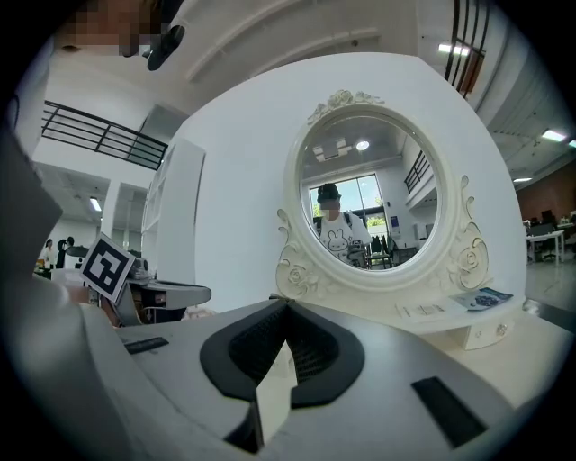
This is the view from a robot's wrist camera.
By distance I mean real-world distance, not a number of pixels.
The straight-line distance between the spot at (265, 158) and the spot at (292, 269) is 0.497 m.
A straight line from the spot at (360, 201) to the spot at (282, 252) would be 0.299 m long.
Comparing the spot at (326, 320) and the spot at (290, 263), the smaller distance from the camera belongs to the spot at (326, 320).
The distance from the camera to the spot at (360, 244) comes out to 0.364 m.
